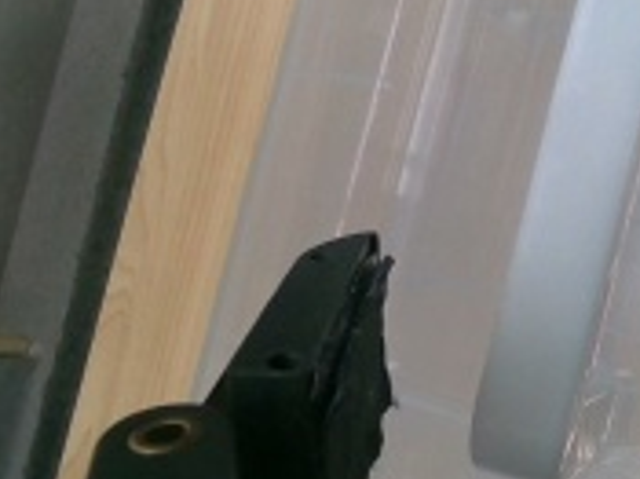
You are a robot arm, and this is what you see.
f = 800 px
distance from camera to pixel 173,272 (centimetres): 47.1
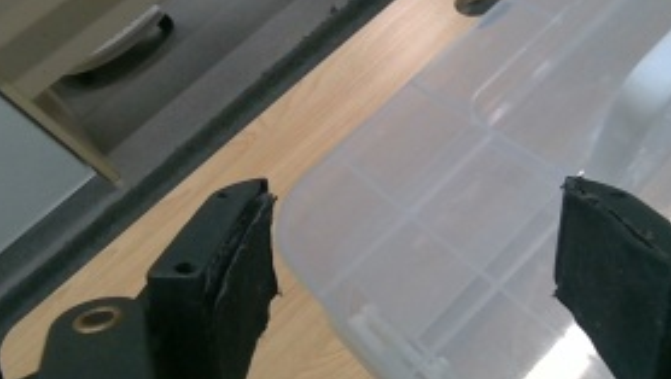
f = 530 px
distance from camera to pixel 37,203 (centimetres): 140.8
